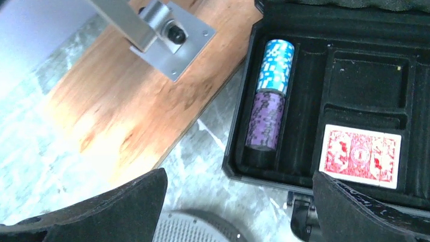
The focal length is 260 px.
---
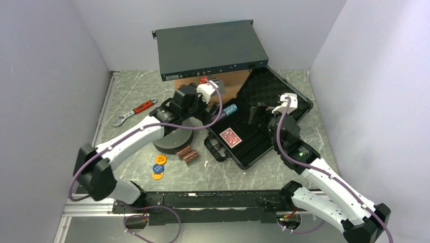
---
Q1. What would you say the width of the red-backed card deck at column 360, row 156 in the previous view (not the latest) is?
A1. 0.091 m

